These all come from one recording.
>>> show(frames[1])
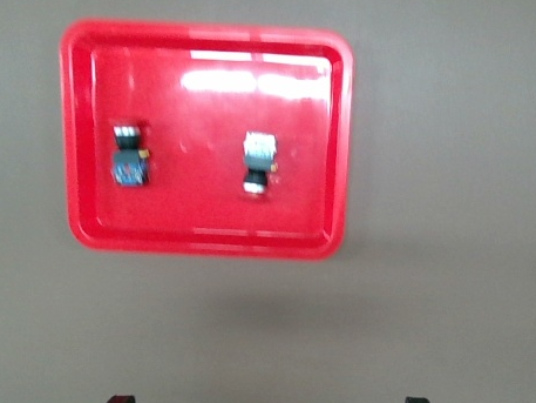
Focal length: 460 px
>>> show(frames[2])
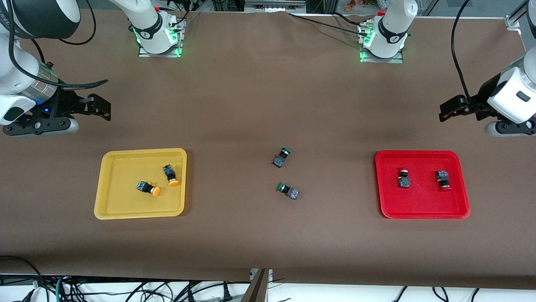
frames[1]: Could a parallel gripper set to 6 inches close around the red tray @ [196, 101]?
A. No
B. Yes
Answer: A
